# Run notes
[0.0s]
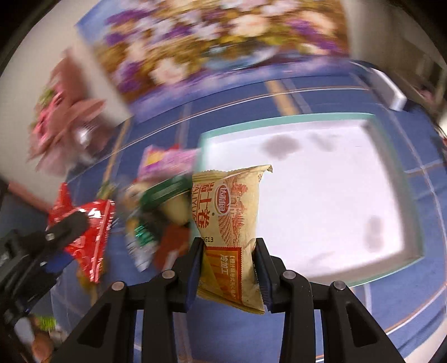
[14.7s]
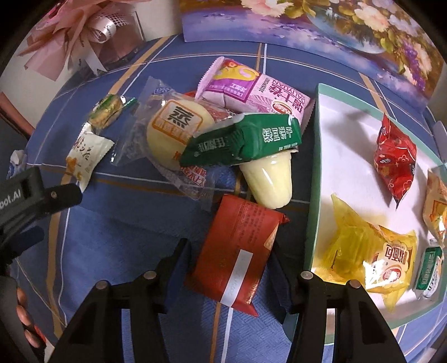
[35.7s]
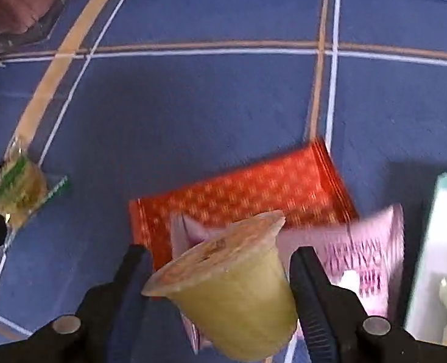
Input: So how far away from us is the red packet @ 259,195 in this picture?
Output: 198 millimetres
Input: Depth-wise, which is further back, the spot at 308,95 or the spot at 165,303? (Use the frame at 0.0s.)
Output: The spot at 308,95
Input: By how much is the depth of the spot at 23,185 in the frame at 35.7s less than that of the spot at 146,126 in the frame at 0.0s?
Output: 162 millimetres
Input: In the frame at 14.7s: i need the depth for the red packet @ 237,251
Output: 100 millimetres
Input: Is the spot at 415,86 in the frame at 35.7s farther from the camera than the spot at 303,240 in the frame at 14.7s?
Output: Yes
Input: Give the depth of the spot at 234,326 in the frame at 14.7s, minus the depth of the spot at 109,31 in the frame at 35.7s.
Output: -200 millimetres
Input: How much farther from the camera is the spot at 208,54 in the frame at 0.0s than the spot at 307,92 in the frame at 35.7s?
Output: 44 millimetres
